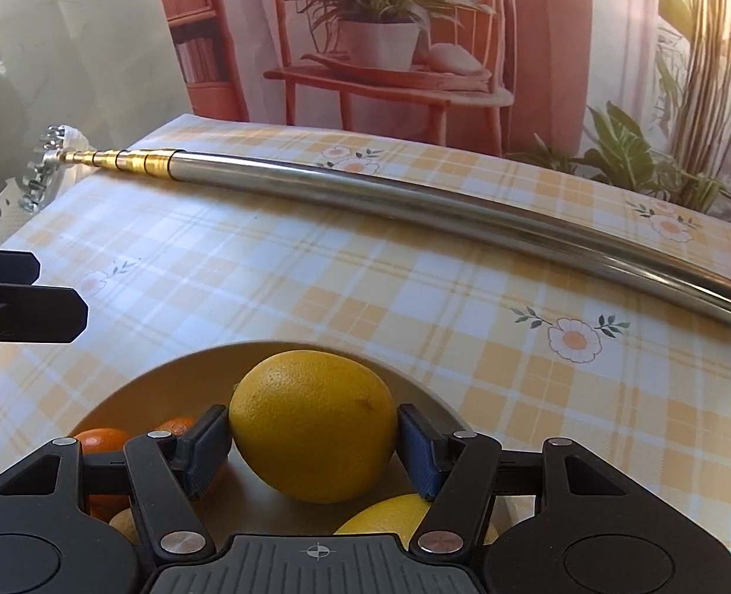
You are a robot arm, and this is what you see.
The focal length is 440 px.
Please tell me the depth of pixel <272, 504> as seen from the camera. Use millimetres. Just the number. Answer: 160
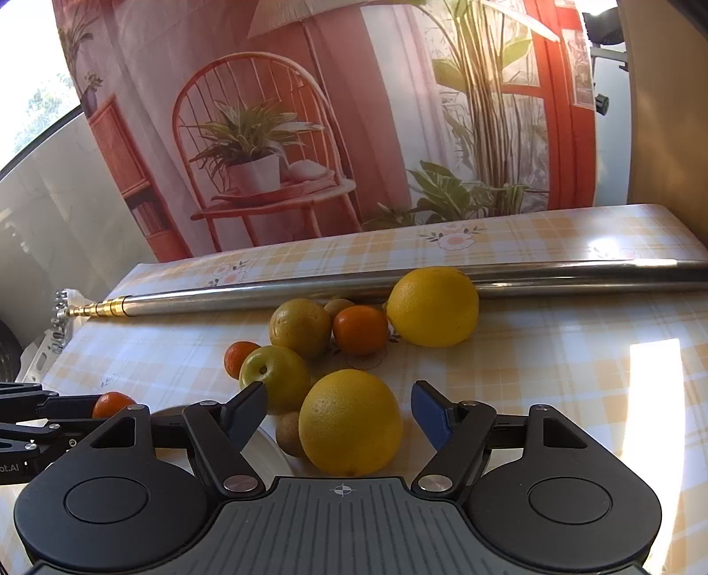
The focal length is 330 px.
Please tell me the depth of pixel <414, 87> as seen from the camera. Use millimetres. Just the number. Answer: 474
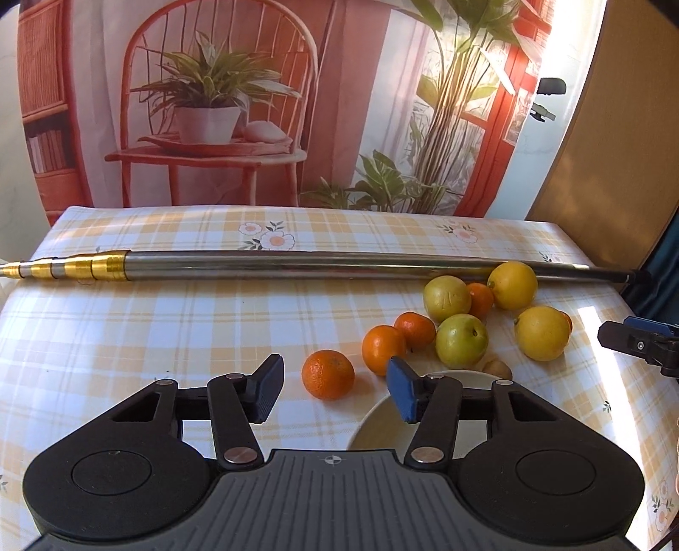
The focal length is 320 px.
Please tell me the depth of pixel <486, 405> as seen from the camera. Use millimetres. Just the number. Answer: 88
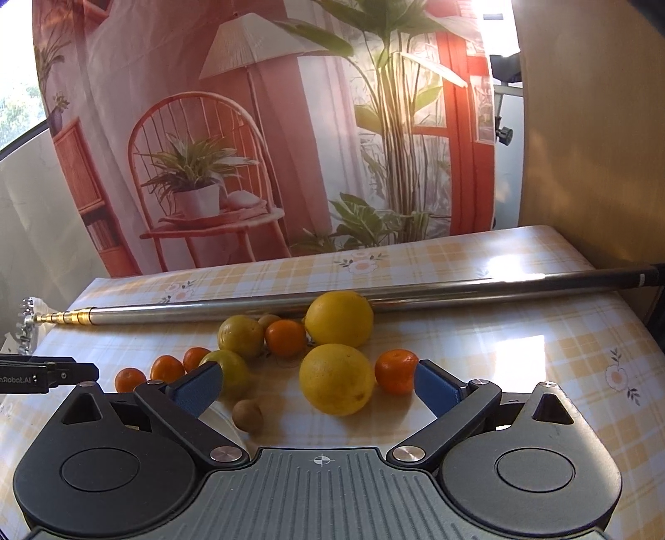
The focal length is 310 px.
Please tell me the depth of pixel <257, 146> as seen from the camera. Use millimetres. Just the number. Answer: 633
